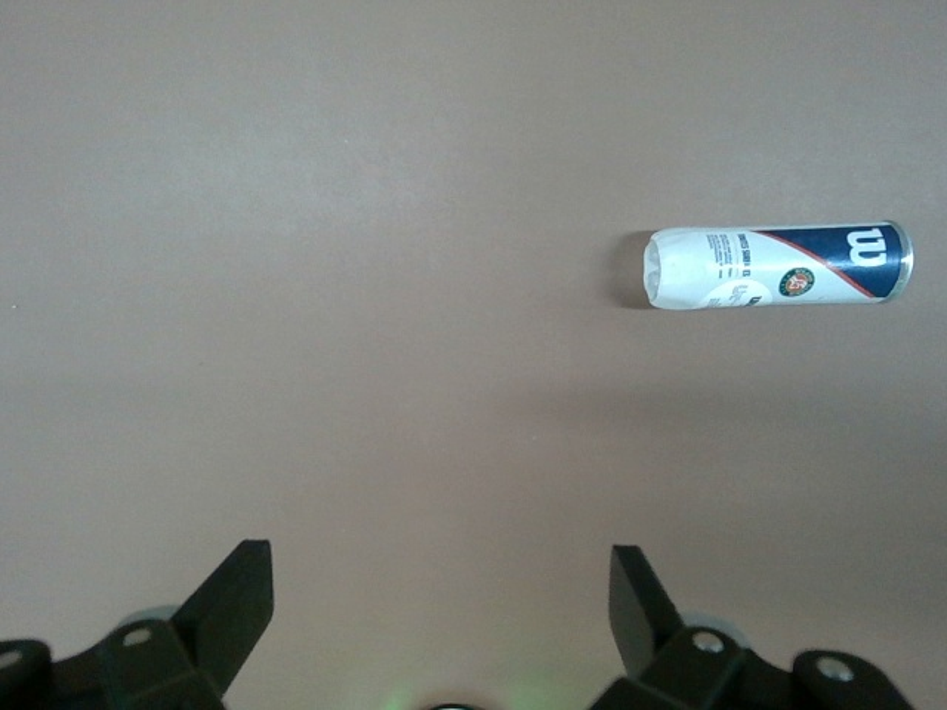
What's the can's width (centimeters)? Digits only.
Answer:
6.8
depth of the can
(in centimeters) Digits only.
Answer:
49.3
